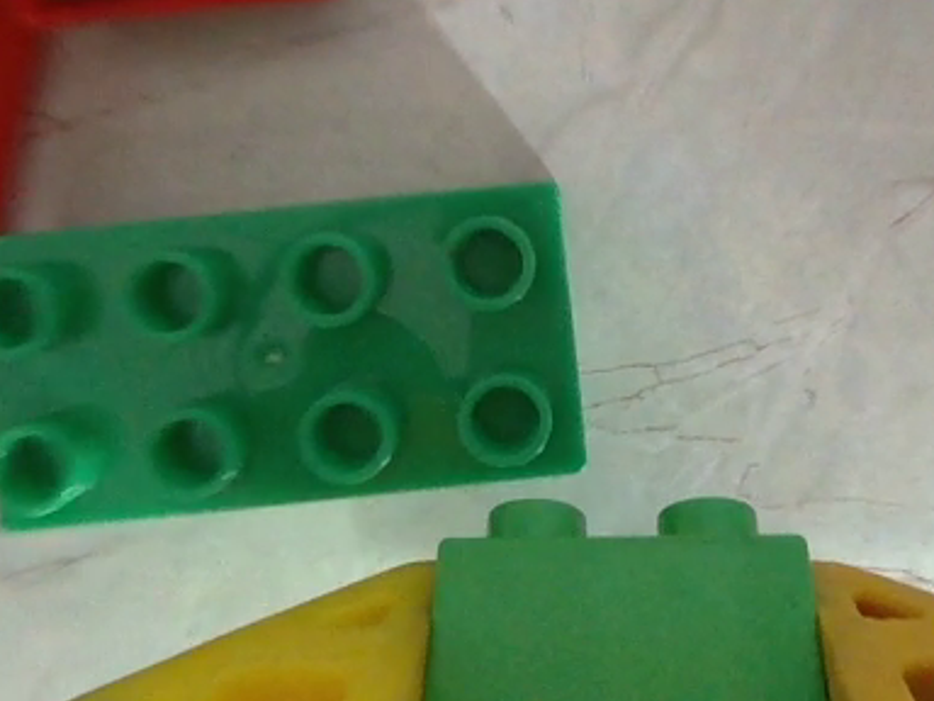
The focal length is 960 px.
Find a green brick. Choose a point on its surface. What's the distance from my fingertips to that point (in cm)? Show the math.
Where the fingertips would meet: at (623, 619), depth ≈ 9.3 cm
Green brick: at (293, 354), depth ≈ 9.7 cm
Forward = object depth - fingertip depth = 9.7 - 9.3 = 0.4 cm
Right of the fingertips ≈ -3.4 cm
Down from the fingertips ≈ -2.5 cm
Distance = sqrt(forward^2 + right^2 + down^2) = sqrt(0.4^2 + (-3.4)^2 + (-2.5)^2) = 4.2 cm
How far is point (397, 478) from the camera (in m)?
0.099
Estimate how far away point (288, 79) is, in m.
0.117
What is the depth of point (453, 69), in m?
0.117
